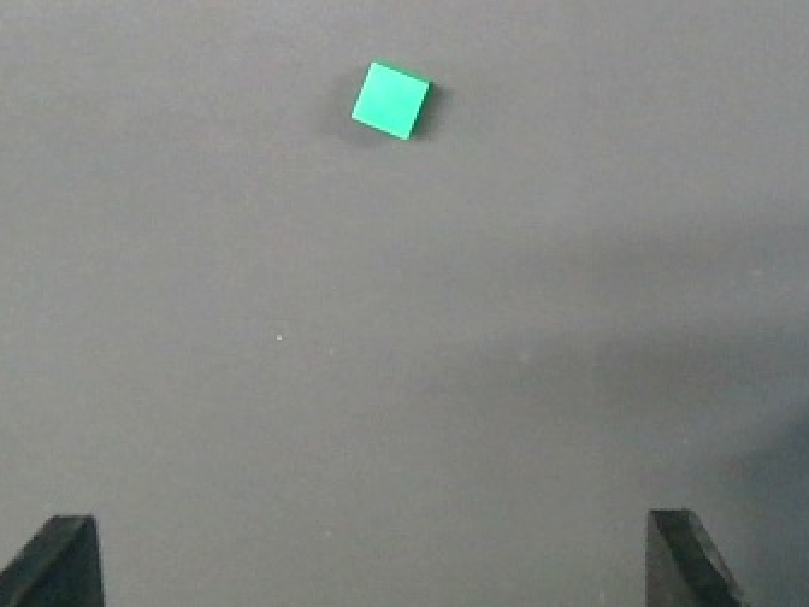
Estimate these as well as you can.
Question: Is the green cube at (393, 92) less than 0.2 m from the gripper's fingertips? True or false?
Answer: False.

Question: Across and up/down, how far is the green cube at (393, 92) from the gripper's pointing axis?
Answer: Left by 0.015 m, up by 0.104 m.

